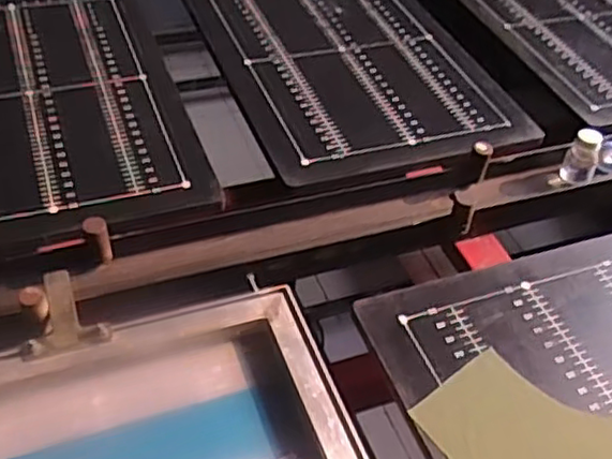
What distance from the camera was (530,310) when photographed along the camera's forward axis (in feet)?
2.549

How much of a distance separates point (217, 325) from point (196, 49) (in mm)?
561

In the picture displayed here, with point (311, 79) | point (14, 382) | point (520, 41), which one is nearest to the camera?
point (14, 382)

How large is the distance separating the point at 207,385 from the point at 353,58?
61.3 cm

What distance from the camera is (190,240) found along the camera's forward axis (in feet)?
2.689

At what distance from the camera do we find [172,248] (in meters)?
0.804

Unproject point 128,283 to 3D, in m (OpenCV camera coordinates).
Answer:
(-0.190, 0.058, 0.759)

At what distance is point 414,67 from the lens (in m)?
1.097

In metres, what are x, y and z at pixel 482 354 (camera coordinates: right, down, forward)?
(0.182, 0.129, 0.728)

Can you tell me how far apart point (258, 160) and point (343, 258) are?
8.15 inches

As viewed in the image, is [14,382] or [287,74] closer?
[14,382]

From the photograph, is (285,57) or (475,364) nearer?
(475,364)

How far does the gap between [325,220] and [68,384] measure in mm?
351

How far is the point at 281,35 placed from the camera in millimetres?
1128

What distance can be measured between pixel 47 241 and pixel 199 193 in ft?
0.606

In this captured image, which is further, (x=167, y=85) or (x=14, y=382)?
(x=167, y=85)

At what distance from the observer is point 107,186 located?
0.866 metres

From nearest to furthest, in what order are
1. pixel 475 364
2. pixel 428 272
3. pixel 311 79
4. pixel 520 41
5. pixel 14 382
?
pixel 14 382 < pixel 475 364 < pixel 428 272 < pixel 311 79 < pixel 520 41

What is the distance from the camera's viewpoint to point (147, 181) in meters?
0.878

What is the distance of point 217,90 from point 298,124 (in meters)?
0.141

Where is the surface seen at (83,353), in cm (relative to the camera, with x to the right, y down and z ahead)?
(-21.2, 11.8, 67.5)

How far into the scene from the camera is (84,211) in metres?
0.832

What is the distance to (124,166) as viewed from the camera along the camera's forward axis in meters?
0.892
